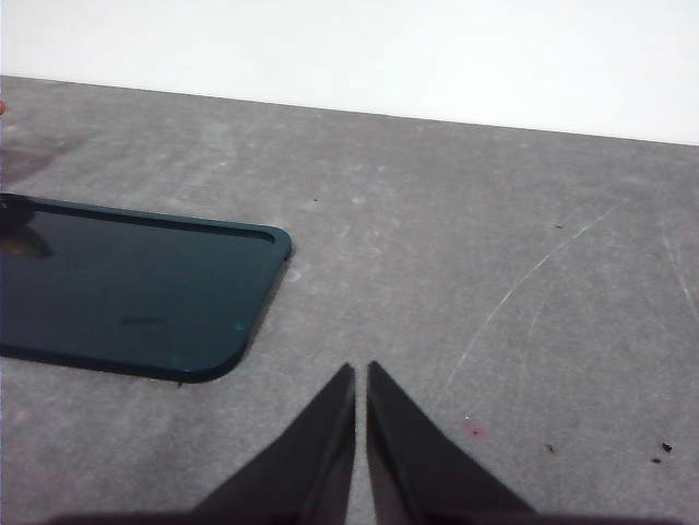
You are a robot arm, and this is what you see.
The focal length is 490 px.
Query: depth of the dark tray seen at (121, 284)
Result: The dark tray seen at (121, 284) appears at a camera distance of 13.0 in.
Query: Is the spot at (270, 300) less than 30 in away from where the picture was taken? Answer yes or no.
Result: yes
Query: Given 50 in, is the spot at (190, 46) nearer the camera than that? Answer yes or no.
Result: yes
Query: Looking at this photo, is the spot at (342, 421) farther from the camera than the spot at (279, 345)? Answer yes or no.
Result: no
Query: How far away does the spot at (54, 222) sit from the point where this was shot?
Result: In camera coordinates, the spot at (54, 222) has a depth of 15.4 in.
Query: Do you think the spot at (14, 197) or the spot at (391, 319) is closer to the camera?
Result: Comparing the spot at (14, 197) with the spot at (391, 319), the nearer to the camera is the spot at (391, 319).
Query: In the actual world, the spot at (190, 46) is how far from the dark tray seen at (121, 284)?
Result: The spot at (190, 46) and the dark tray seen at (121, 284) sit about 18.5 in from each other.
